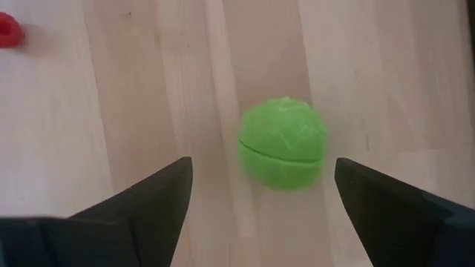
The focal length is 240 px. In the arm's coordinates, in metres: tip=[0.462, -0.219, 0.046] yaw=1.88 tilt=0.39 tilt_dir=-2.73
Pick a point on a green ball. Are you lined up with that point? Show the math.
Green ball: at (283, 133)
Where the gripper would land: (258, 166)
Gap right in the image ≈ 0.012 m
Gap up in the image ≈ 0.017 m
Image right, in the arm's axes = (cos(yaw), sin(yaw)) = (cos(1.88), sin(1.88)) = (-0.304, 0.953)
Image up, in the arm's axes = (-sin(yaw), cos(yaw)) = (-0.953, -0.304)
Move = gap right × image right + gap up × image up = 0.012 × (-0.304, 0.953) + 0.017 × (-0.953, -0.304) = (-0.020, 0.006) m
Target = tip + move = (0.462, -0.219) + (-0.020, 0.006) = (0.442, -0.213) m
Length of the move = √((-0.020)² + 0.006²) = 0.021 m
Lined up (within 0.02 m)? 0.021 ≥ 0.02, so no
